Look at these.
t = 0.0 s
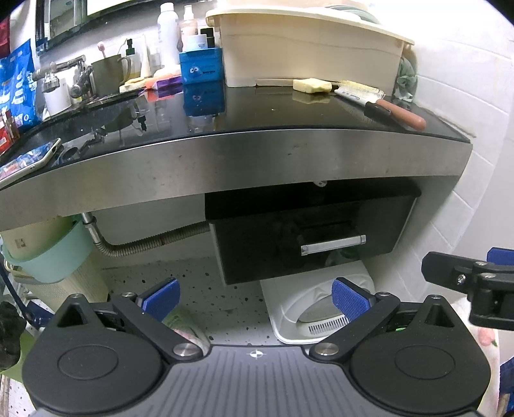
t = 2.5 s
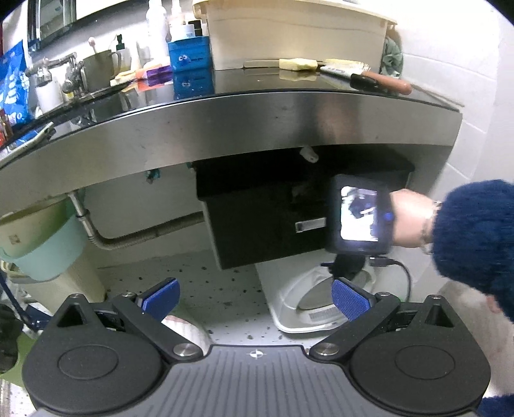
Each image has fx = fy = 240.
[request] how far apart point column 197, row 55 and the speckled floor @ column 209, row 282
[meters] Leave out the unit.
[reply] 0.81
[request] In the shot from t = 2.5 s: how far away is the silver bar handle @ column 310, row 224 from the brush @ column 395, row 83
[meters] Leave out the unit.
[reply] 0.28
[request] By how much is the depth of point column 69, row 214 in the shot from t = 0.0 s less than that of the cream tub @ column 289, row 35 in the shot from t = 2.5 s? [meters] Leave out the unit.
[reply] 0.10
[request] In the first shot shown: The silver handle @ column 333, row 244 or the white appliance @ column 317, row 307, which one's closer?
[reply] silver handle
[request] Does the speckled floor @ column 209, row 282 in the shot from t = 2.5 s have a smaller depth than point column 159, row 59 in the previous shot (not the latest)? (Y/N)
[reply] N.
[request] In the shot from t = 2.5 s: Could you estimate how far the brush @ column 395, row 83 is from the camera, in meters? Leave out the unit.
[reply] 0.24
